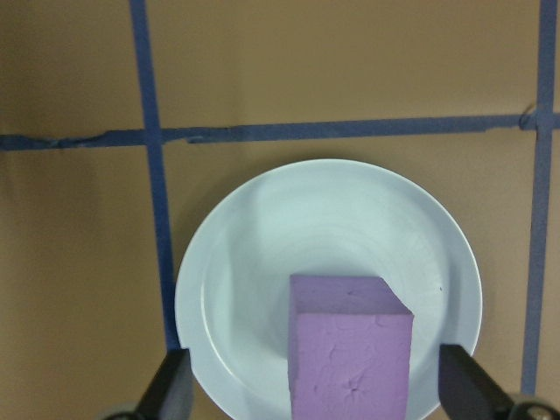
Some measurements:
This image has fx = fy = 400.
[request] How far from the camera would you say the point at <528, 235> is? Roughly is fine. Don't use digits.
[reply] ten inches
[request] How far is the pale plate at <263, 255> from where the picture was taken? Roughly is fine. Don't use digits.
[reply] ten inches
[request] Estimate how far the point at <268, 58> lies from the pale plate at <263, 255> in the physical scene. Roughly is fine. Don't use digits.
[reply] five inches
